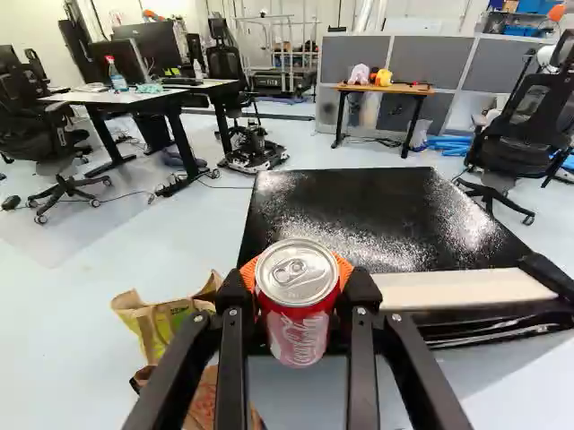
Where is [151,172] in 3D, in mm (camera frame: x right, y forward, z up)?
(-1595, 2338, 575)

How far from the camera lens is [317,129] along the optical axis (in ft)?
10.816

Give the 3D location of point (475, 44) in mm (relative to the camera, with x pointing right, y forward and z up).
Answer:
(1905, 2171, 1910)

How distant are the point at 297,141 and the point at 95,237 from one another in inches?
95.92

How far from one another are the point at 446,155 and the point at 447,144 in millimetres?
142

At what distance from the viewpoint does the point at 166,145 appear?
298.4 cm

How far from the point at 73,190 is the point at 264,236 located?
2448 mm

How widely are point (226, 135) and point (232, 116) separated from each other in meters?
0.758

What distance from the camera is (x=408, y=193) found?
464mm

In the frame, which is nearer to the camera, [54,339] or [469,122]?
[54,339]

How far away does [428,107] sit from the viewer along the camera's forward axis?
2.657 meters

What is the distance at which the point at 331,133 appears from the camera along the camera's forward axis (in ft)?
10.705

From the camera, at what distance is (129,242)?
4.916ft

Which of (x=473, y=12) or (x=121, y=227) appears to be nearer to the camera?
(x=121, y=227)

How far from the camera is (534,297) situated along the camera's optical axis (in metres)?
0.268

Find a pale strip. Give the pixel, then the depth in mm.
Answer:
(461, 288), 280 mm

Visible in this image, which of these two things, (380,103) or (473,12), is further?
(473,12)

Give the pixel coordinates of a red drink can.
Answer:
[299,333]

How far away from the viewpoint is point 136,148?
2.916 metres
